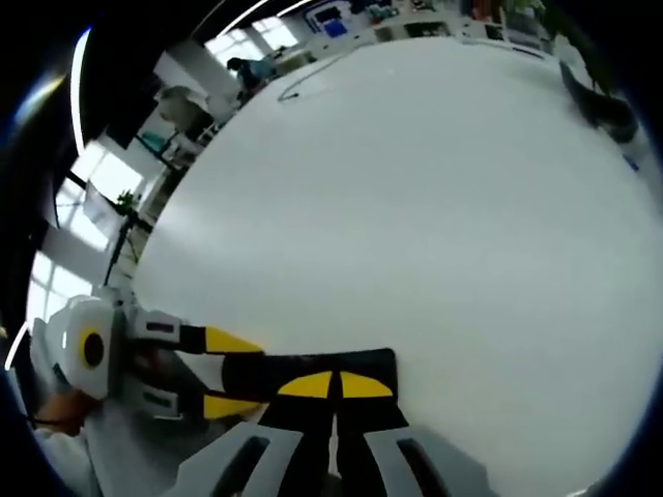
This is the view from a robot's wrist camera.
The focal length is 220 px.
Tell me the depth offset from the white table located at (435, 207) to the surface at (194, 310). Measure in m.
Around 0.091 metres, I think.
Could you estimate how far the surface at (445, 343) is from the camera? Measure in m.
Close to 0.121 metres.
The white table located at (435, 207) is how far from the surface at (297, 312)? Measure in m.
Around 0.144 metres, point to point.
Is the gap between the camera and the surface at (297, 312) smaller than 0.3 metres?
Yes
